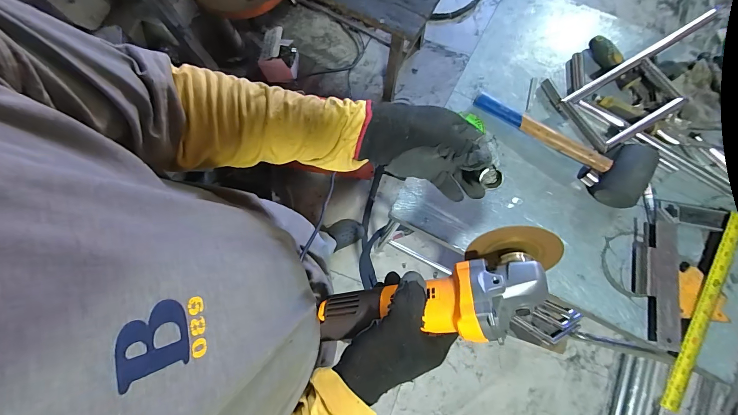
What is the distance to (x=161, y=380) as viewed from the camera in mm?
177

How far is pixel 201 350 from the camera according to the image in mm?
206

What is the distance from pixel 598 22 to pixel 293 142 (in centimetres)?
67.1

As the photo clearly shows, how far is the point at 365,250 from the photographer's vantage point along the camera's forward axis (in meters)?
1.001

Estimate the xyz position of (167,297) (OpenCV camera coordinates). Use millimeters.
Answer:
(-120, 54, 193)

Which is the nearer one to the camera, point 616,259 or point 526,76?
point 616,259

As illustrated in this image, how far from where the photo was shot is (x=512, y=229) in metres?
0.331

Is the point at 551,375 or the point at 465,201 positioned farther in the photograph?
the point at 551,375

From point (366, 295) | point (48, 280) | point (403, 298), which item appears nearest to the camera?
point (48, 280)

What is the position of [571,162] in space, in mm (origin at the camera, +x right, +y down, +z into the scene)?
(366, -81, 589)

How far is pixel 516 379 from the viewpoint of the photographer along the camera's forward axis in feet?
4.215

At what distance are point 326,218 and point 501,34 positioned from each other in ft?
3.411

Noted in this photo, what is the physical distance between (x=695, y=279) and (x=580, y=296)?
0.602 feet

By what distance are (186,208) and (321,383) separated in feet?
0.719

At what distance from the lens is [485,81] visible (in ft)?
2.050

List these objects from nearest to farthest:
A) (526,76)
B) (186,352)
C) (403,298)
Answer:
(186,352) → (403,298) → (526,76)

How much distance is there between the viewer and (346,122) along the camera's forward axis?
361 millimetres

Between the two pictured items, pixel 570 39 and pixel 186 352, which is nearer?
pixel 186 352

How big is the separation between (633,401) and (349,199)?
55.81 inches

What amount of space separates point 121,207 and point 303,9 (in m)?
1.805

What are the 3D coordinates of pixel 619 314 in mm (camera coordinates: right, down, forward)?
(410, 175, 532)

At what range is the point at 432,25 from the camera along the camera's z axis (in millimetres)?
1673

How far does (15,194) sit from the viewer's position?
5.78 inches
